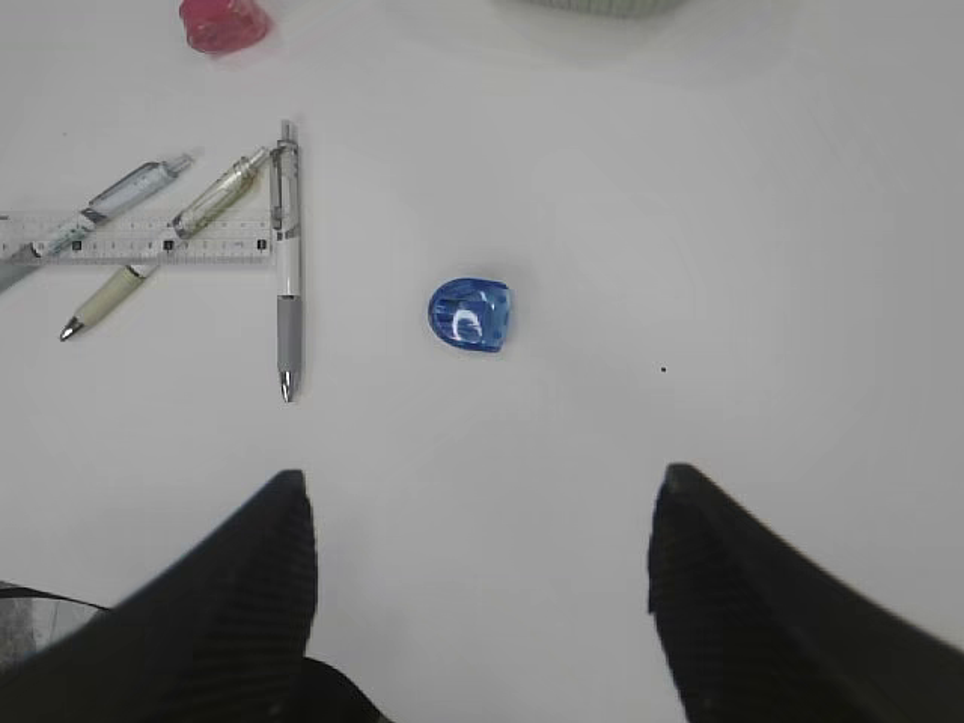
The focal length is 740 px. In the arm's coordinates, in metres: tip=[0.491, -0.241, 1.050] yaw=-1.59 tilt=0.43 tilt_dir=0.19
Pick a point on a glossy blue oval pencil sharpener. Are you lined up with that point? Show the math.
Glossy blue oval pencil sharpener: at (470, 309)
Where the gripper would land: (516, 375)
Error right in the picture ~ -0.023 m
Error up in the picture ~ 0.035 m
Picture right, in the arm's axes = (cos(yaw), sin(yaw)) = (cos(-1.59), sin(-1.59)) = (-0.019, -1.000)
Picture up, in the arm's axes = (-sin(yaw), cos(yaw)) = (1.000, -0.019)
Move = error right * picture right + error up * picture up = -0.023 * (-0.019, -1.000) + 0.035 * (1.000, -0.019) = (0.035, 0.022) m
Goal = tip + move = (0.491, -0.241) + (0.035, 0.022) = (0.526, -0.219) m
Distance to move = sqrt(0.035**2 + 0.022**2) = 0.041 m
Lined up (within 0.02 m)? 0.041 >= 0.02, so no
